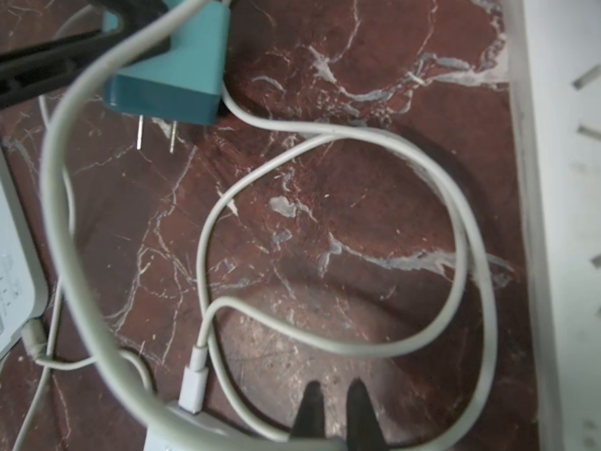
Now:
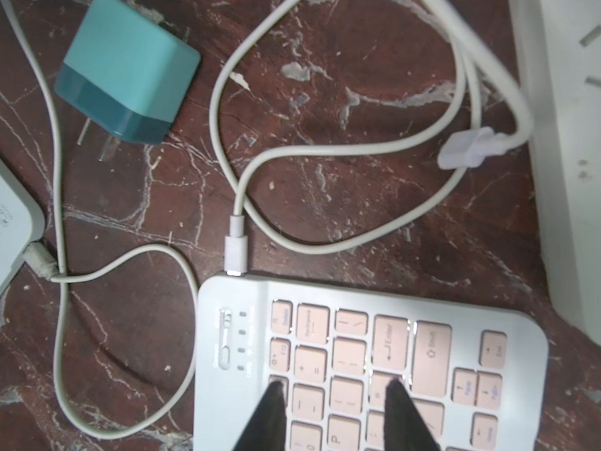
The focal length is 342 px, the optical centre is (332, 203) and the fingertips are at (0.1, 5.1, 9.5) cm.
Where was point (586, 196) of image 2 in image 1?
out of view
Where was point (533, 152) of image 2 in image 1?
[538, 368]
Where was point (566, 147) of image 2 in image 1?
[567, 401]
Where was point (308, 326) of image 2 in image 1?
out of view
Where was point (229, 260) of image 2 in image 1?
[185, 394]
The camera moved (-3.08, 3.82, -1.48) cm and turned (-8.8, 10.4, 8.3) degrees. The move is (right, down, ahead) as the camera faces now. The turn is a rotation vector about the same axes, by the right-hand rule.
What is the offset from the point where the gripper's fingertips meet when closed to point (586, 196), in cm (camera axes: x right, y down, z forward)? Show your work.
Match in image 1: out of view, so can't triangulate
Depth: about 10.9 cm
Right of the camera = (x - centre x) * depth / focal length = (586 - 332) * 10.9 / 342 = 8.1 cm
Down from the camera = (y - centre y) * depth / focal length = (196 - 203) * 10.9 / 342 = -0.2 cm
From the fingertips = (right, down, depth) - fingertips = (8.1, -0.2, 10.9) - (0.1, 5.1, 9.5) = (8.0, -5.3, 1.4) cm
Between the fingers? no
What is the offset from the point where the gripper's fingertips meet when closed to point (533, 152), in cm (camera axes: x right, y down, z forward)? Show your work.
Match in image 1: (538, 368)
Lens distortion: small, but non-square pixels can throw off triangulation
Depth: about 12.9 cm
Right of the camera = (x - centre x) * depth / focal length = (533 - 332) * 12.9 / 342 = 7.6 cm
Down from the camera = (y - centre y) * depth / focal length = (152 - 203) * 12.9 / 342 = -1.9 cm
From the fingertips = (right, down, depth) - fingertips = (7.6, -1.9, 12.9) - (0.1, 5.1, 9.5) = (7.5, -7.0, 3.4) cm
Between the fingers? no
